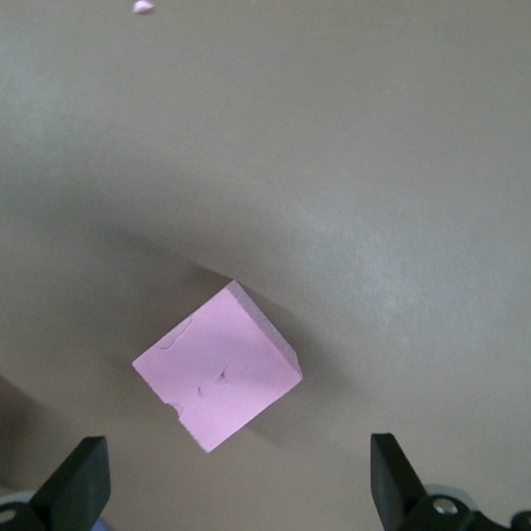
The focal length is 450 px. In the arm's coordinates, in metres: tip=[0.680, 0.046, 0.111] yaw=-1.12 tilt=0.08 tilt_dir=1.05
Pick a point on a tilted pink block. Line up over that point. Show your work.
Tilted pink block: at (218, 365)
Where the gripper would land: (251, 397)
Offset right in the image ≈ -0.016 m
Offset up in the image ≈ 0.015 m
Image right, in the arm's axes = (cos(yaw), sin(yaw)) = (cos(-1.12), sin(-1.12)) = (0.436, -0.900)
Image up, in the arm's axes = (-sin(yaw), cos(yaw)) = (0.900, 0.436)
Move = offset right × image right + offset up × image up = -0.016 × (0.436, -0.900) + 0.015 × (0.900, 0.436) = (0.007, 0.021) m
New position = tip + move = (0.680, 0.046) + (0.007, 0.021) = (0.687, 0.067) m
Distance to move = √(0.007² + 0.021²) = 0.022 m
Already lined up (within 0.02 m)? 0.022 ≥ 0.02, so no
